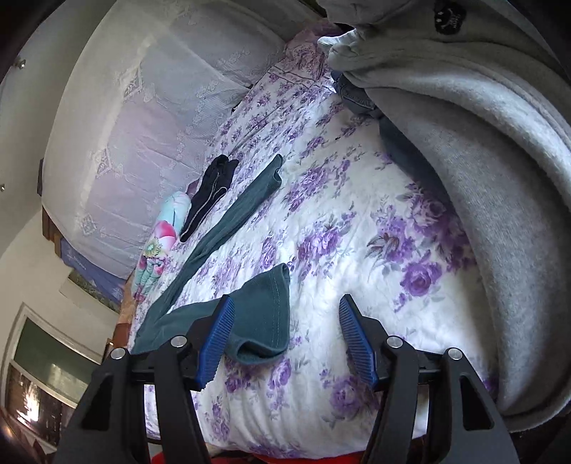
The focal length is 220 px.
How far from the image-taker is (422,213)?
0.336ft

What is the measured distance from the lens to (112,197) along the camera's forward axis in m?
0.918

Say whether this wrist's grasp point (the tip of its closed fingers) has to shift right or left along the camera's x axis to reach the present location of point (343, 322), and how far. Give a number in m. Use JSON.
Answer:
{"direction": "right", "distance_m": 0.027}

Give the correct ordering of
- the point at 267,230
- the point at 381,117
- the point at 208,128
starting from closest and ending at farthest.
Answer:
the point at 381,117
the point at 267,230
the point at 208,128

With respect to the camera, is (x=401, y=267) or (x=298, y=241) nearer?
(x=401, y=267)

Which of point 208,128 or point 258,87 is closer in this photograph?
point 258,87

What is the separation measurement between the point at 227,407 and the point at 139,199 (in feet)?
3.852

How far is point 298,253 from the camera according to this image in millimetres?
170

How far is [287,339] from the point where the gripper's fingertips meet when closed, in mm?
24

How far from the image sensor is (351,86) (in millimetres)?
218

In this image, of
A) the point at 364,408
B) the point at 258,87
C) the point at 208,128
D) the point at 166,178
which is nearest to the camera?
the point at 364,408

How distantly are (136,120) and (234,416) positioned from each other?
1.122m

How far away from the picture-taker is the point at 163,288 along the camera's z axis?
60.8 cm

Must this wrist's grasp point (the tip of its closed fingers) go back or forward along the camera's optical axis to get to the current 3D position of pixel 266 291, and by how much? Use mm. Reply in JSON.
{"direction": "forward", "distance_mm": 34}

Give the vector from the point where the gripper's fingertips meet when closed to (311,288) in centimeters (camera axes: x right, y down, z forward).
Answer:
(1.4, -0.7, 1.0)

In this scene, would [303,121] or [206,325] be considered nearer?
[206,325]

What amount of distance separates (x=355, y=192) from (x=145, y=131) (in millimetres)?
1041

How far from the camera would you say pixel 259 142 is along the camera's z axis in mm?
603

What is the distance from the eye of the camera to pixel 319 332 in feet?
0.385

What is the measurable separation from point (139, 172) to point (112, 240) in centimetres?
53.0

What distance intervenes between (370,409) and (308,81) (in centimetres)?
75.1

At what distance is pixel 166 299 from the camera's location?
47.6 cm

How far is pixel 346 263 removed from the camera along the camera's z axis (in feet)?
0.419

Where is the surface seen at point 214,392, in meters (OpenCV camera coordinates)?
(-0.071, 0.145, 0.171)

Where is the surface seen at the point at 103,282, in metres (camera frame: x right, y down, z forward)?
(-1.565, 0.332, 1.366)

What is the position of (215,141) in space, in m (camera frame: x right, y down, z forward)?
(-0.288, -0.415, 0.788)

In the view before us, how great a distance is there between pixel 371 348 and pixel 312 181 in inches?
7.23
